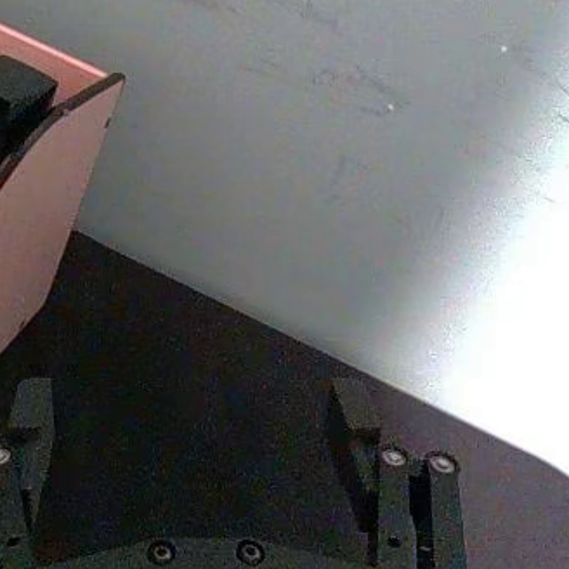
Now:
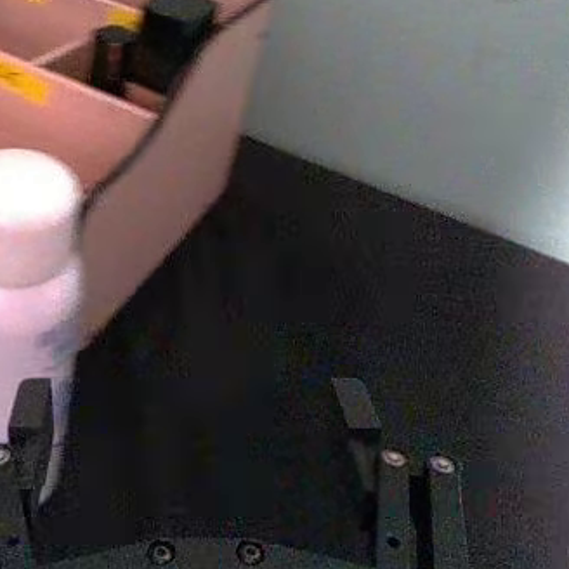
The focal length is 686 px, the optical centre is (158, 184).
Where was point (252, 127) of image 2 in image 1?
[85, 224]
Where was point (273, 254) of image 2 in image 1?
[102, 393]
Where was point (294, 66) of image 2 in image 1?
[138, 158]
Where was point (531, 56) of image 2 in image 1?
[395, 173]
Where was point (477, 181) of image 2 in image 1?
[330, 303]
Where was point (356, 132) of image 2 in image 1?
[203, 239]
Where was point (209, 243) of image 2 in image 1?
[21, 379]
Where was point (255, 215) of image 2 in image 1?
[83, 339]
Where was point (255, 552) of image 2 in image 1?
on the gripper
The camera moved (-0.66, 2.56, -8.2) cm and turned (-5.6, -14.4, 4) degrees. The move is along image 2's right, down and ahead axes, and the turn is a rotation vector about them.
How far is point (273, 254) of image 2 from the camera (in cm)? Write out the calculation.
In image 1: (102, 393)
Lens distortion: small
With the camera's turn undone = (102, 393) rotated by (5.6, 14.4, -4) degrees = (287, 321)
Parallax in y = 321 − 254 = 67 px
Pixels from centre = 321 − 184 = 137 px
Depth = (focal length × move down − pixels from centre × move ahead) / parallax = (686 × 2.56 − 137 × (-8.2)) / 67 = (1756.16 − (-1123.4)) / 67 = 2879.56 / 67 = 43.0 cm
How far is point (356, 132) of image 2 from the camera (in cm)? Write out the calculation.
In image 1: (203, 239)
Lens distortion: small
With the camera's turn undone = (203, 239) rotated by (5.6, 14.4, -4) degrees = (384, 163)
Parallax in y = 163 − 132 = 31 px
Pixels from centre = 163 − 184 = -21 px
Depth = (focal length × move down − pixels from centre × move ahead) / parallax = (686 × 2.56 − (-21) × (-8.2)) / 31 = (1756.16 − 172.2) / 31 = 1583.96 / 31 = 51.1 cm
